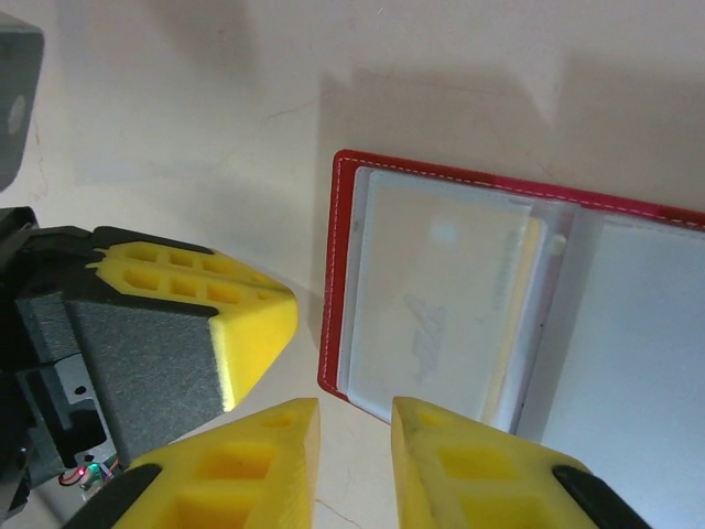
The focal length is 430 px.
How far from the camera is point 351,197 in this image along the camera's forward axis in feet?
0.51

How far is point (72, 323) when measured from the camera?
0.352ft

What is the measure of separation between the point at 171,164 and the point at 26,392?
14.7cm

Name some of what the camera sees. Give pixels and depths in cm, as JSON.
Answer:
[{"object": "tan credit card", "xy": [518, 289], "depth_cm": 12.5}]

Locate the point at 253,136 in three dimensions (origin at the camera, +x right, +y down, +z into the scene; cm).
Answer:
(-4.2, -5.6, 18.7)

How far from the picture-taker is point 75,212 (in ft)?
1.05

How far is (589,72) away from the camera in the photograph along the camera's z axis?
10.8 cm

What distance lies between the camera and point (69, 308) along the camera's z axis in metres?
0.11

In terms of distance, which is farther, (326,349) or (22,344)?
(326,349)

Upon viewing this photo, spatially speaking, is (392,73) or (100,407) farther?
(392,73)

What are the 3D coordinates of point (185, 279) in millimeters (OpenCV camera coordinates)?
(-52, 5, 137)

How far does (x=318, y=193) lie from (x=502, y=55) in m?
0.08

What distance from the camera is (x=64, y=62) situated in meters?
0.28

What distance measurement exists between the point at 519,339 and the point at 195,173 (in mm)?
172

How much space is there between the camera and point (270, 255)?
19.9 cm

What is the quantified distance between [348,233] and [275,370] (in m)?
0.09

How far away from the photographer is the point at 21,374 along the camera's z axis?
109mm

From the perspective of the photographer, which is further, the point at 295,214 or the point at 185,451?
the point at 295,214
